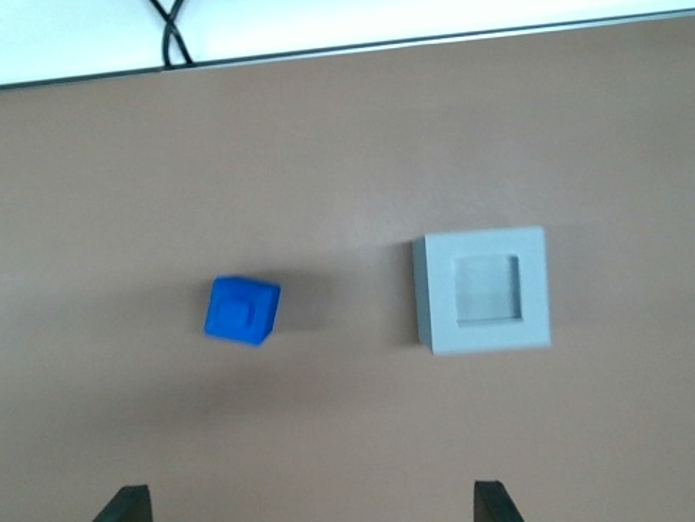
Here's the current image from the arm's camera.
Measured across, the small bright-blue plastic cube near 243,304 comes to 5.2 centimeters.
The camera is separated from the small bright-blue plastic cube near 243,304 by 43.2 centimeters.
